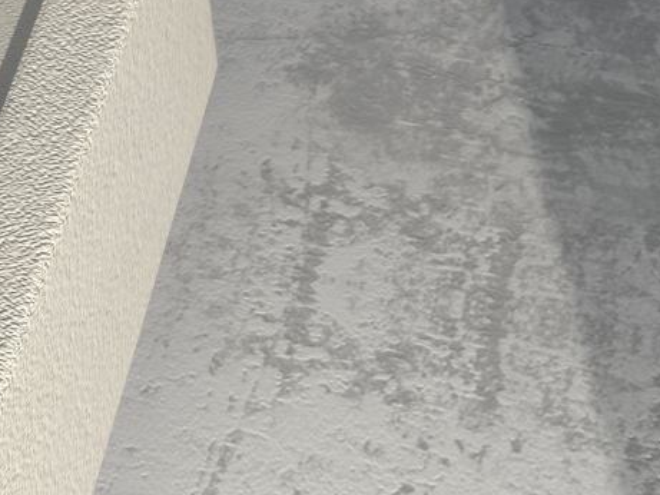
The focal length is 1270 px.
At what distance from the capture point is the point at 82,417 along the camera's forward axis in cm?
131

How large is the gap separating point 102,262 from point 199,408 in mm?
427

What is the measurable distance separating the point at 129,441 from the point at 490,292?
0.51m

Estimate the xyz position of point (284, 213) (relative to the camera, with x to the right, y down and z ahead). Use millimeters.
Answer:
(-63, -47, 1749)

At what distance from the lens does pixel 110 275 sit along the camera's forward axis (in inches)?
51.4

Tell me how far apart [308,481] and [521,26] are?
2.45ft

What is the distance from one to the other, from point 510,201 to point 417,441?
1.19ft

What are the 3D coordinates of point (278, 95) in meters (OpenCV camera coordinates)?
(-0.07, -0.22, 1.83)

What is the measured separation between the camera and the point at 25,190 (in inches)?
43.4

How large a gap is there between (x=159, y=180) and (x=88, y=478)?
1.10ft

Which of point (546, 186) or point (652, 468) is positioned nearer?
point (652, 468)

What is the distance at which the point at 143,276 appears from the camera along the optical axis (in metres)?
1.46

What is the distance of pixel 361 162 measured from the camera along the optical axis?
178 centimetres

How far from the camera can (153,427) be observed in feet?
5.34

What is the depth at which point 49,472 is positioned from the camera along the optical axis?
1.22 meters

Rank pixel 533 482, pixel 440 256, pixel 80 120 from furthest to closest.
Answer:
pixel 440 256 → pixel 533 482 → pixel 80 120

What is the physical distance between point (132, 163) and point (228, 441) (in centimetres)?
47

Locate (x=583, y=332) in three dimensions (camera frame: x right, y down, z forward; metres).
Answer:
(0.33, 0.11, 1.69)

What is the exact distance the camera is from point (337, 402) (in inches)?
64.7

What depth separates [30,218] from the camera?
1092mm

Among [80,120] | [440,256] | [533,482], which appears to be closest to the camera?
[80,120]

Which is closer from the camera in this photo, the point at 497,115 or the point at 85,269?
the point at 85,269

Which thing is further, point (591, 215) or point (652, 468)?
point (591, 215)
